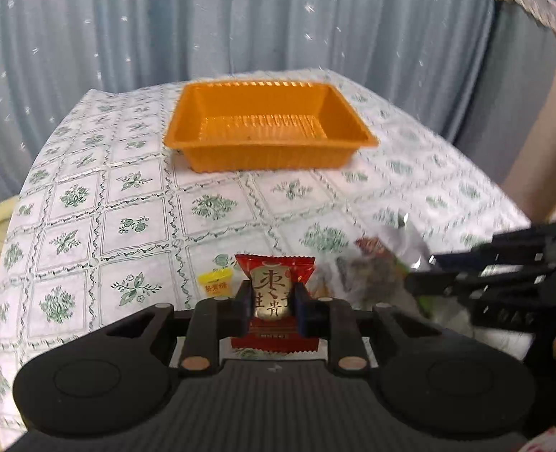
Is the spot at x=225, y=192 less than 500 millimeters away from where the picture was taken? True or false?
True
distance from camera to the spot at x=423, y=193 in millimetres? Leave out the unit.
360
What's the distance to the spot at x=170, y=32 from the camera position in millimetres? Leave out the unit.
577
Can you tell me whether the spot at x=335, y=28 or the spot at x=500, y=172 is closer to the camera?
spot at x=335, y=28
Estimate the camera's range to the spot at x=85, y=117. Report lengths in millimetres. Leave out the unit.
467
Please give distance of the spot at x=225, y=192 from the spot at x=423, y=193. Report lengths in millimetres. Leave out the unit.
287
